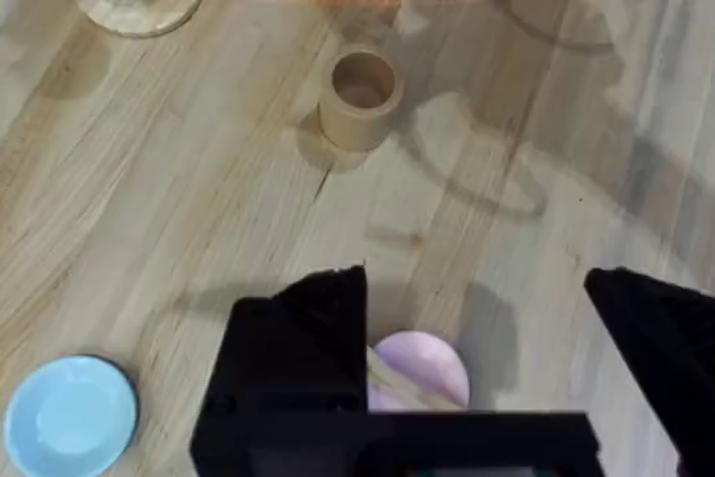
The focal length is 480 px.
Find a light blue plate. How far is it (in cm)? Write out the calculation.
Position in the image: (70, 414)
Endpoints: (4, 416), (138, 416)
Size in pixels = 138 - 4 = 134 px
Real size: about 8.1 cm
Distance from the camera = focal length * real size / size in pixels = 480 * 8.1 / 134 = 29.0 cm
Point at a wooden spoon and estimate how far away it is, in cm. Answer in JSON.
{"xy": [399, 384], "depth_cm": 33.4}
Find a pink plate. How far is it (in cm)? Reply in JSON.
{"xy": [432, 361], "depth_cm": 34.5}
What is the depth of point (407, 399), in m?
0.338
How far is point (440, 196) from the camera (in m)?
0.381
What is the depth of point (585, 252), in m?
0.384
